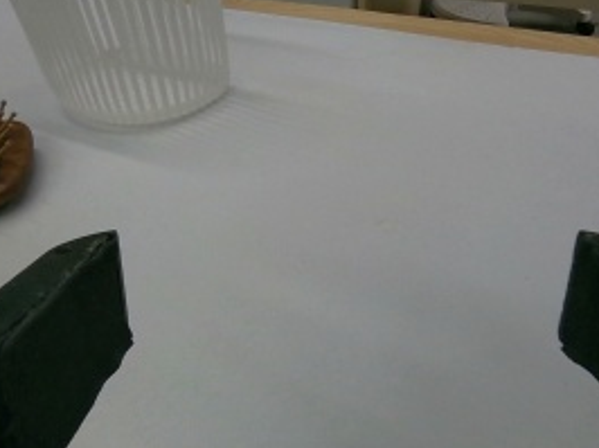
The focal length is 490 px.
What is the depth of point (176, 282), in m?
0.200
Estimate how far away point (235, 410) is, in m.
0.156
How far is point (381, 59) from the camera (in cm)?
35.5
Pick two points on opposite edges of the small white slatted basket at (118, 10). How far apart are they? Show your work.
Actual span ≈ 11.3 cm
Edges: (28, 38), (224, 38)
Apparent span = 224 − 28 = 196 px
